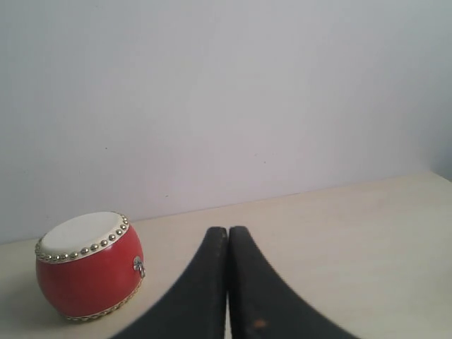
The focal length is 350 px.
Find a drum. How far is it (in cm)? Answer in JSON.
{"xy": [90, 268], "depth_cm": 42.3}
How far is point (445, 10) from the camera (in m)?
0.57
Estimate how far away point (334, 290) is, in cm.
42.9
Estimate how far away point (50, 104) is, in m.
0.59
